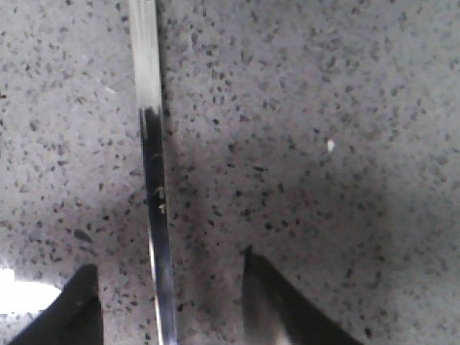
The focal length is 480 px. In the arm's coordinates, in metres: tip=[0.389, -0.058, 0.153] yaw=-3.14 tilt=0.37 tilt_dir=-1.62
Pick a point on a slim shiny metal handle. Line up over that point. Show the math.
Slim shiny metal handle: pixel (142, 5)
Going straight down, the gripper lands at: (172, 263)
Gap right in the image ~ -0.008 m
Gap up in the image ~ 0.084 m
Image right, in the arm's axes = (cos(yaw), sin(yaw)) = (cos(-3.14), sin(-3.14)) = (-1.000, -0.002)
Image up, in the arm's axes = (-sin(yaw), cos(yaw)) = (0.002, -1.000)
Move = gap right * image right + gap up * image up = -0.008 * (-1.000, -0.002) + 0.084 * (0.002, -1.000) = (0.008, -0.084) m
New position = tip + move = (0.389, -0.058) + (0.008, -0.084) = (0.397, -0.142) m
Distance to move = sqrt(0.008**2 + (-0.084)**2) = 0.084 m
Lined up to begin with (within 0.02 m)? 0.084 >= 0.02, so no
